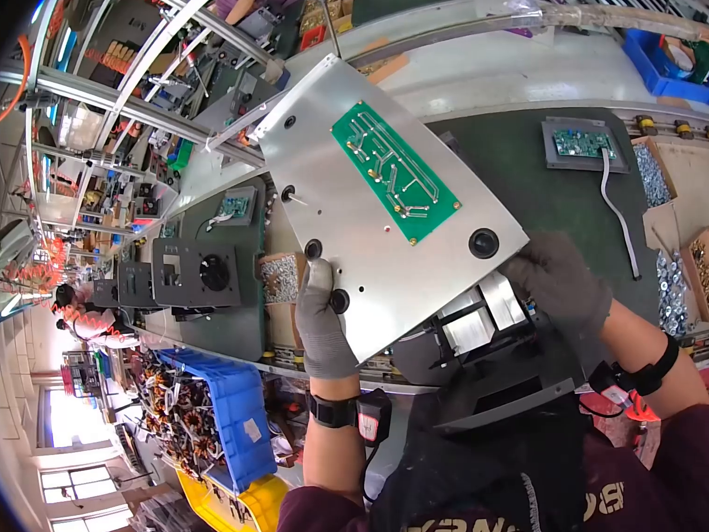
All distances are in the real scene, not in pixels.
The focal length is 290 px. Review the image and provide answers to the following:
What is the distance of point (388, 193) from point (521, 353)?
0.952ft

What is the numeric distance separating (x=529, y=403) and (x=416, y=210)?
214 millimetres

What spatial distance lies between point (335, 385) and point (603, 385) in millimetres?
309

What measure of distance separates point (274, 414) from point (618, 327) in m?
1.375

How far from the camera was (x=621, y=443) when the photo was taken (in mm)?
335

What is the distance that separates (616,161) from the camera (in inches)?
15.02

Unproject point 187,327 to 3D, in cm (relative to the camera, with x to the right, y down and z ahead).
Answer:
(-76.2, 26.6, 111.6)

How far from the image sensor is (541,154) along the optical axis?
1.565ft

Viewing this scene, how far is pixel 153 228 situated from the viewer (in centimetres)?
137.9

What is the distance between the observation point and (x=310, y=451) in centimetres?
29.8

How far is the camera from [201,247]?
0.820 m

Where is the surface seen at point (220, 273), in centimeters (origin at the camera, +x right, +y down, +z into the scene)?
(-43.6, 2.1, 85.6)

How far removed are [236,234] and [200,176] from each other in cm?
46.2

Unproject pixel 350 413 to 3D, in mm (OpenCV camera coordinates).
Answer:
(-8, 165, 292)

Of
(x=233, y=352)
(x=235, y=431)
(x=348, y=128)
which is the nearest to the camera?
(x=348, y=128)

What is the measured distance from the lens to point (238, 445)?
69.1 centimetres

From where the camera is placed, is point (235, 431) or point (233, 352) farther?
point (233, 352)

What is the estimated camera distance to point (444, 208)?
0.247 meters

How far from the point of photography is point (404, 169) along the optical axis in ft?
0.910

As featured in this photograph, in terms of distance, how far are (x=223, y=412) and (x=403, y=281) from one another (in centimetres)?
65.6

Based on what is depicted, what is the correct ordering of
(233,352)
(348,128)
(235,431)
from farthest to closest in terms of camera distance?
(233,352), (235,431), (348,128)
